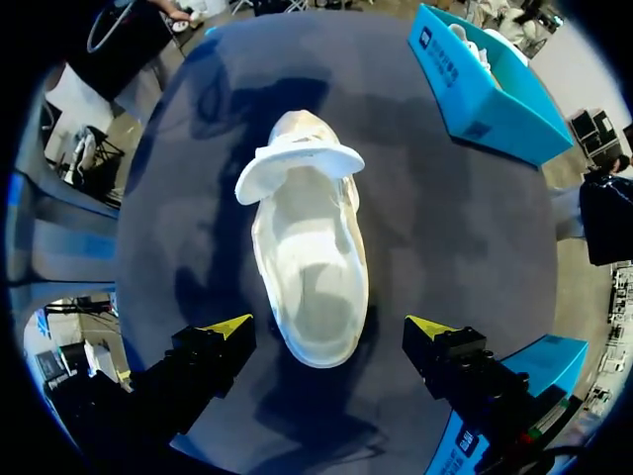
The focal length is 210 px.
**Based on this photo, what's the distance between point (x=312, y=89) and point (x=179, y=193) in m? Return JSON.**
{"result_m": 0.282}

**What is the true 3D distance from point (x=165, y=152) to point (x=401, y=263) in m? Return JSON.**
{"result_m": 0.446}

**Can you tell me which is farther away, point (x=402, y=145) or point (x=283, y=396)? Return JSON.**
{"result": "point (x=402, y=145)"}

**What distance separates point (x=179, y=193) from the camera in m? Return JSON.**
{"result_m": 0.263}

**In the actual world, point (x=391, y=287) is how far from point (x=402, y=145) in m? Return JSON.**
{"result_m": 0.208}

